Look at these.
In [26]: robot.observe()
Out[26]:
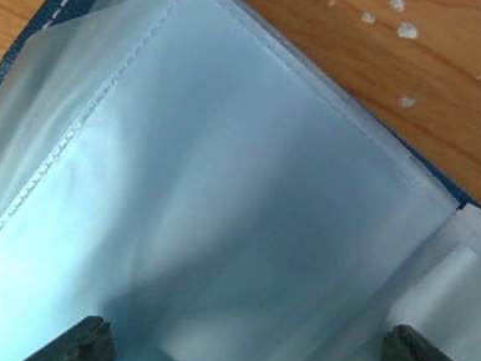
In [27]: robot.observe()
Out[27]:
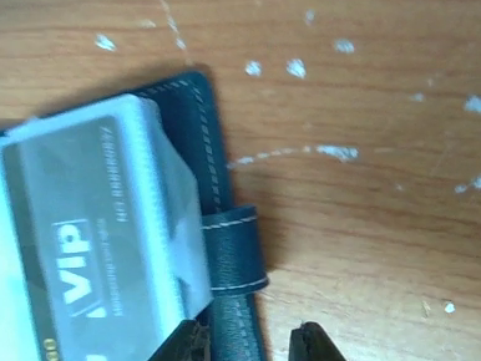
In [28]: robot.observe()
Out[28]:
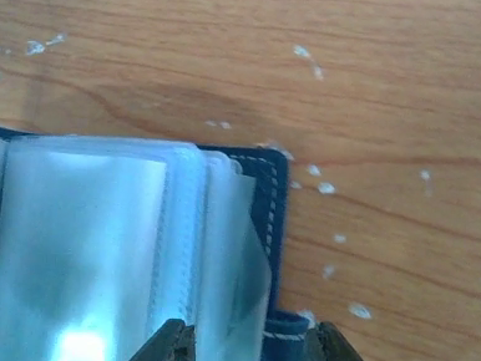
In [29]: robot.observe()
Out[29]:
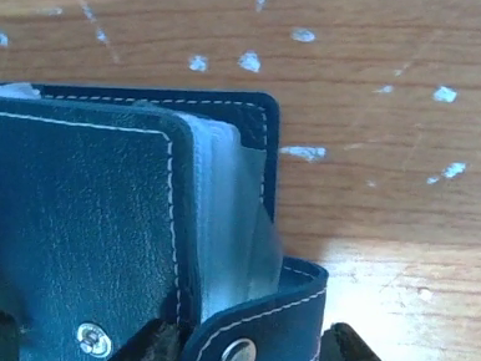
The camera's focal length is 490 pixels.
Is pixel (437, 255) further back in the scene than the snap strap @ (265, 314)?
yes

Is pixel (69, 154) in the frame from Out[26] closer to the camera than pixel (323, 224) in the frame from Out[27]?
yes

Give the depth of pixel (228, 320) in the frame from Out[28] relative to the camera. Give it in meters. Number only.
0.116

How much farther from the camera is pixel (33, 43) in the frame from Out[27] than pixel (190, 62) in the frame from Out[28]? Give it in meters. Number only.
0.030

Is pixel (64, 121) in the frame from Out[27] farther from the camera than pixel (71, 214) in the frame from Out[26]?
yes

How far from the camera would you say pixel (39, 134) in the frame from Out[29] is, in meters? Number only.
0.096

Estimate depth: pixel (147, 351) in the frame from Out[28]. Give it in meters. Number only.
0.075

